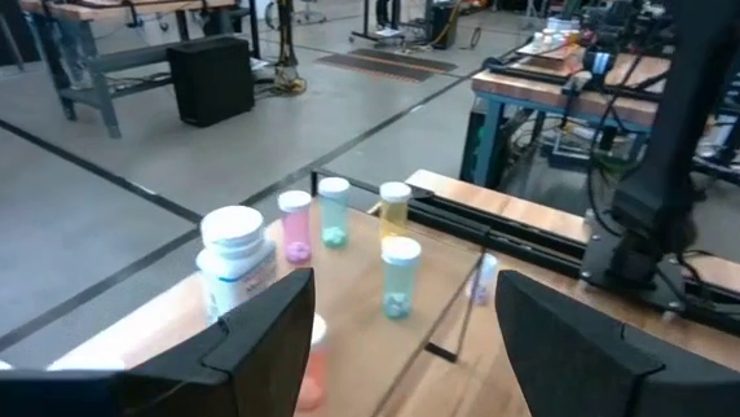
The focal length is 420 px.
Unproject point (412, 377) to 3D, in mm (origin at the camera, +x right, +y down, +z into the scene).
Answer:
(46, 183, 448)

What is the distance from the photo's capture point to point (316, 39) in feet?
18.54

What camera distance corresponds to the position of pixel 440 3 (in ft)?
17.56

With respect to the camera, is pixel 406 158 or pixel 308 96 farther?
pixel 308 96

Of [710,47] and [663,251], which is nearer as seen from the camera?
[710,47]

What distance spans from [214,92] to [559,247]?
3046 millimetres

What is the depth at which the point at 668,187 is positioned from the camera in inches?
19.44

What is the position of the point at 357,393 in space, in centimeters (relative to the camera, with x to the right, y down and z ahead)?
(-0.8, 11.8, 26.6)

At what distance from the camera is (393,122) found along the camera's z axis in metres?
3.42

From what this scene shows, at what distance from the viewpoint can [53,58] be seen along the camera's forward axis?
299.5 cm

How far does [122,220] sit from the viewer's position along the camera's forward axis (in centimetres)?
212.5

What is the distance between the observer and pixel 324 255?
386 millimetres

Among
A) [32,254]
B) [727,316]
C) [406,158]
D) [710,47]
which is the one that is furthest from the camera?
[406,158]

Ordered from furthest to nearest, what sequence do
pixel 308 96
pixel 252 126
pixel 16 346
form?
pixel 308 96, pixel 252 126, pixel 16 346

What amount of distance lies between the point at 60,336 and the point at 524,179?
2246mm

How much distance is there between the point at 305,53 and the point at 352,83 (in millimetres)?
1288

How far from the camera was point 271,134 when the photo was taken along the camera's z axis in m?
3.15

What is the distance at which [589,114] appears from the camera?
4.728 ft

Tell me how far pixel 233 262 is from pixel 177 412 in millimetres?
240

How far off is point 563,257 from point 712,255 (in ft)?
0.78

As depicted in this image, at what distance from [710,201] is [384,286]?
294.5 cm

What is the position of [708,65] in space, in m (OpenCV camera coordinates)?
(0.348, -0.147, 0.424)

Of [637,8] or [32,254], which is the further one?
[32,254]
